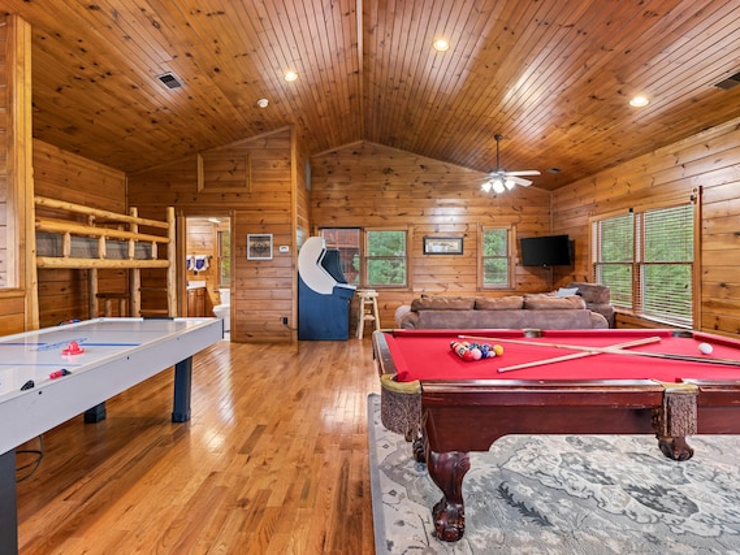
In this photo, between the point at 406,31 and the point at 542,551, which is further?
the point at 406,31

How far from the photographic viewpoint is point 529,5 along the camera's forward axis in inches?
120

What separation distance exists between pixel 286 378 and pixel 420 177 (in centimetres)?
483

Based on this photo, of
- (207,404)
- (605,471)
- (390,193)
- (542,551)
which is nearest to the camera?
(542,551)

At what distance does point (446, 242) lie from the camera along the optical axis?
7591mm

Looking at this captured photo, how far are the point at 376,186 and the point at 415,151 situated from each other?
95cm

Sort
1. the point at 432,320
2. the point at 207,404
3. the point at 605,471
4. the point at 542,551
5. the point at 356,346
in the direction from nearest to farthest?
the point at 542,551
the point at 605,471
the point at 207,404
the point at 432,320
the point at 356,346

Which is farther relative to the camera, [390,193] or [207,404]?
[390,193]

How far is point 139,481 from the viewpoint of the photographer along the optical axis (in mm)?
2157

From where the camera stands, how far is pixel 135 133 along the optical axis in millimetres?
5000

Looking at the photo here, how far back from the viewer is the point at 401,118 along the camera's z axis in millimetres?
6066

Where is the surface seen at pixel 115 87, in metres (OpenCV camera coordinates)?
(-2.54, -1.89, 3.97)

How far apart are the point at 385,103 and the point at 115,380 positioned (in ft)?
16.4

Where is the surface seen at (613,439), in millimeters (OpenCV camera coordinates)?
(1570, 1051, 2650)

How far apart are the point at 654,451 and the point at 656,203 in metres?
3.66

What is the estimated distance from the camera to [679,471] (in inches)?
88.7

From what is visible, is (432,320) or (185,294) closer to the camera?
(432,320)

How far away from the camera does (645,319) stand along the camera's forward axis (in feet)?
17.1

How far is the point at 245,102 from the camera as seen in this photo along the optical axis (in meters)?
4.98

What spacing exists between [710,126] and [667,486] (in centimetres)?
386

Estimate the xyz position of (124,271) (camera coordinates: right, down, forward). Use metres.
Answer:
(-3.60, -0.10, 5.85)

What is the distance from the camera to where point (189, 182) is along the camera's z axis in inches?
241

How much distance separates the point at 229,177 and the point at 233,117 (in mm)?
1066
